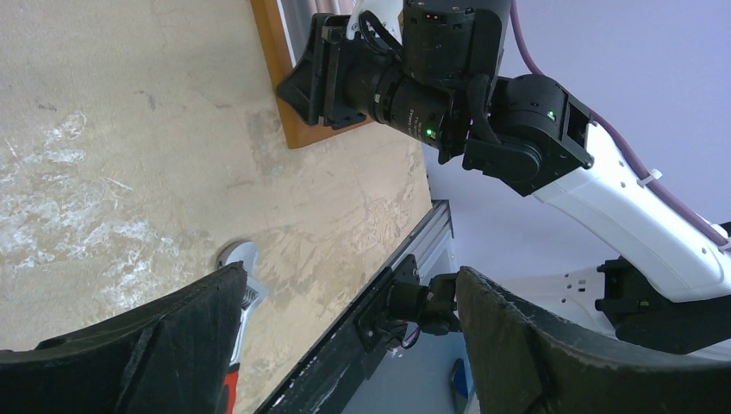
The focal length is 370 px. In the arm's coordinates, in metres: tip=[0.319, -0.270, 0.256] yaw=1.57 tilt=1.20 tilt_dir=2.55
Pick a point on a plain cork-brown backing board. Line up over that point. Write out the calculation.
Plain cork-brown backing board: pixel (303, 134)
Where the gripper would land: (102, 247)
Offset right in the picture ≈ 0.196 m
Offset up in the picture ≈ 0.127 m
Picture right, in the arm's axes = (cos(yaw), sin(yaw)) = (cos(1.57), sin(1.57)) = (0.001, 1.000)
Picture up, in the arm's axes = (-sin(yaw), cos(yaw)) = (-1.000, 0.001)
Move = offset right × picture right + offset up × picture up = 0.196 × (0.001, 1.000) + 0.127 × (-1.000, 0.001) = (-0.127, 0.196) m
New position = tip + move = (0.319, -0.270) + (-0.127, 0.196) = (0.192, -0.074) m
Length of the move = √((-0.127)² + 0.196²) = 0.234 m
Lined up before moving (within 0.02 m)? 0.234 ≥ 0.02, so no
